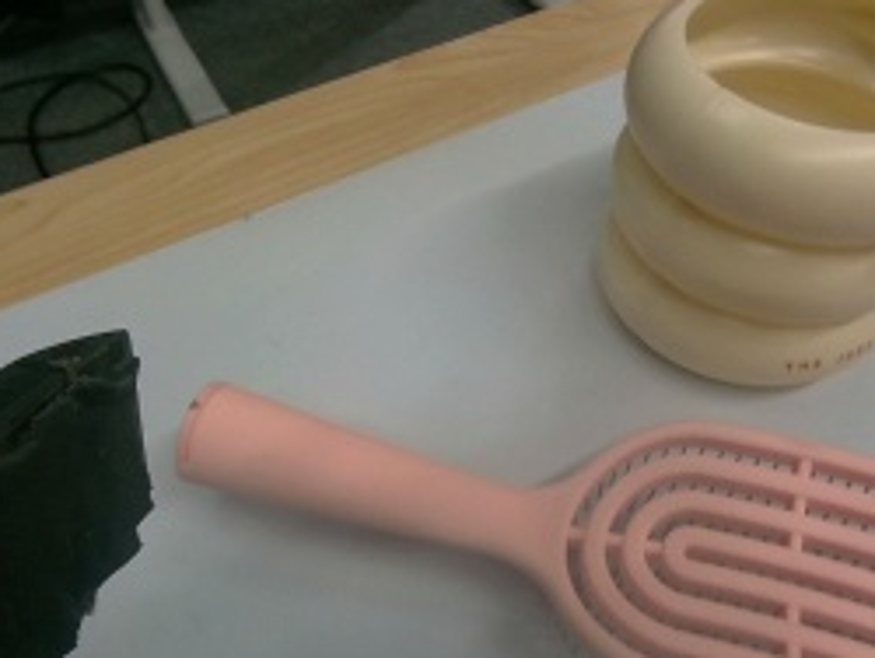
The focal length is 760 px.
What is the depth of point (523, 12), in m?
1.620
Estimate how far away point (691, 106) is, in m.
0.197
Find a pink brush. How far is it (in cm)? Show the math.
Position in the image: (719, 558)
Edge pixels: (592, 647), (656, 433)
Apparent size = sqrt((656 - 592)^2 + (647 - 433)^2) = 223 px
Physical size ≈ 5.8 cm
Depth = focal length * physical size / apparent size = 760 * 5.8 / 223 = 19.8 cm
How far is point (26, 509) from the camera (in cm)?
6.8
